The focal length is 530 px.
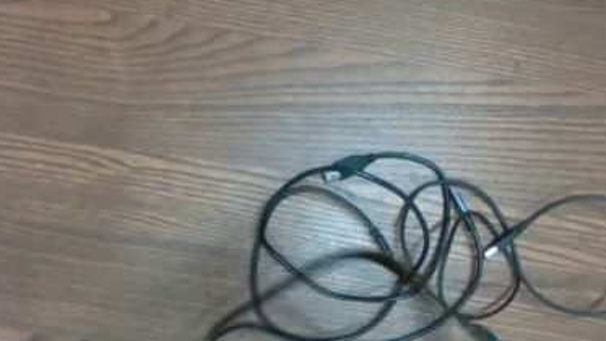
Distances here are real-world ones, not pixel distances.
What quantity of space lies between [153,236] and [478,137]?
303 millimetres

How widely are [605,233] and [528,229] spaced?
0.074 meters

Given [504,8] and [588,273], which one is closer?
[588,273]

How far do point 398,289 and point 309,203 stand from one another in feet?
0.359

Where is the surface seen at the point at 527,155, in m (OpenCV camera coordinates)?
(0.209, -0.014, 0.480)

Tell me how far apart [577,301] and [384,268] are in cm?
18.1

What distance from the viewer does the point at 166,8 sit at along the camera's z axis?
49.2 cm

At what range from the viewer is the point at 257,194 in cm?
46.6

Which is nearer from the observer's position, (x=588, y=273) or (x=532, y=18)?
(x=588, y=273)

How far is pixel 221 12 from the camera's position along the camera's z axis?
49.3cm

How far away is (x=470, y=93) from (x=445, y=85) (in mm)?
24

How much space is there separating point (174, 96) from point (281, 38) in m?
0.110

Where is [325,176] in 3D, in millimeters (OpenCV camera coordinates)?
(21, 5, 468)

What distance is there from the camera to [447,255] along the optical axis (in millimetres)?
462

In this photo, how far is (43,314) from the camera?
0.444m

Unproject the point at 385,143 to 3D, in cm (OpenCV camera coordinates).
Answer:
(7.6, -2.4, 47.8)

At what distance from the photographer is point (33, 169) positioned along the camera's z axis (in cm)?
46.4

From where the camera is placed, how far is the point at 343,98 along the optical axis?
1.585 ft

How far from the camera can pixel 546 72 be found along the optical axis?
1.621 ft

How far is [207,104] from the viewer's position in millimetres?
478
